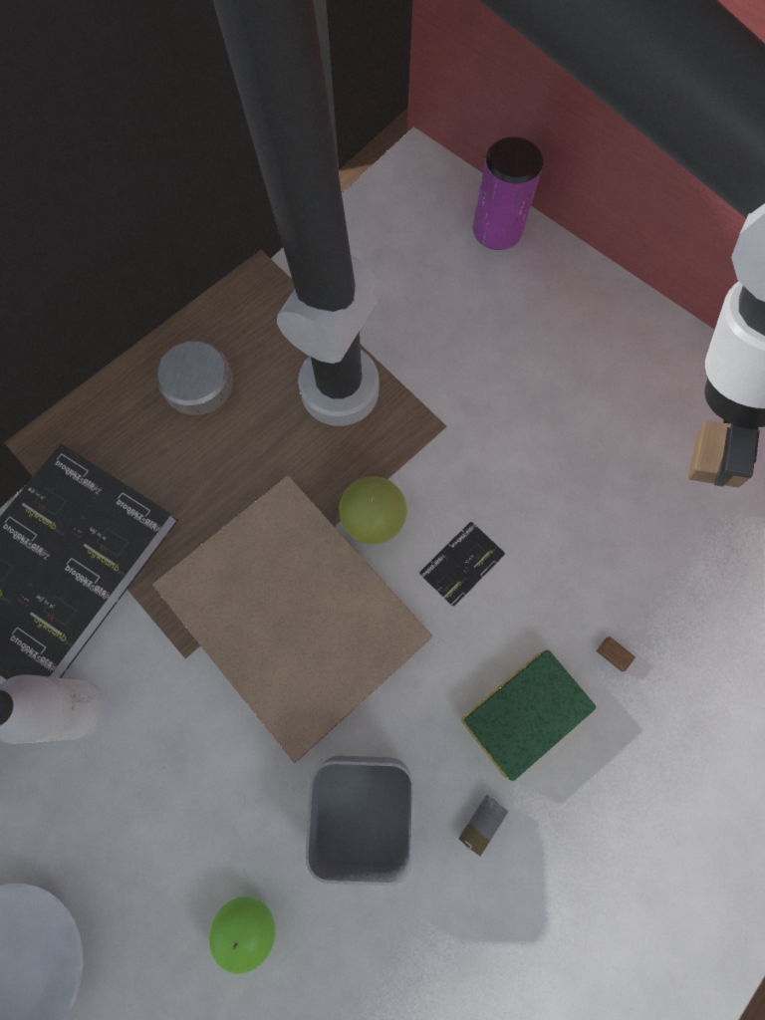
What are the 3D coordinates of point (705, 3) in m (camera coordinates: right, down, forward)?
(0.137, -0.215, 0.283)

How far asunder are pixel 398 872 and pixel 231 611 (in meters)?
0.299

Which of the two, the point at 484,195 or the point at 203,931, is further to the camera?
the point at 484,195

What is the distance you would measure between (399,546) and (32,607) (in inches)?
15.61

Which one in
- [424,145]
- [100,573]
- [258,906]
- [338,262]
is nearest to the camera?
[338,262]

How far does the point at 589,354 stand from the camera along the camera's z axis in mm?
823

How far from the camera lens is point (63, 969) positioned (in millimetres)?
623

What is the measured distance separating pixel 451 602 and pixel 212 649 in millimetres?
260

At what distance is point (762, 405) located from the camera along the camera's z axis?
0.427 metres

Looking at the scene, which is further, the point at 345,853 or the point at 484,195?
the point at 484,195

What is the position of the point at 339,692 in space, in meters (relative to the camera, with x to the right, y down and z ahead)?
(-0.044, 0.187, 0.679)

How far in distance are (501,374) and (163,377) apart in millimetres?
402

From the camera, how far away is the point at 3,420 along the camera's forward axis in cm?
116.0

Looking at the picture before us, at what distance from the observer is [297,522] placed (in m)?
0.732

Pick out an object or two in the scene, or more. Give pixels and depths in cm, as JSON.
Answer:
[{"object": "battery", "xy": [483, 825], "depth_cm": 64.3}, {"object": "bin", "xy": [361, 821], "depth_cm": 66.4}]

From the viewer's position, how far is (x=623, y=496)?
0.769 metres

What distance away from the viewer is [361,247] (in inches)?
34.17

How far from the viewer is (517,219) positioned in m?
0.814
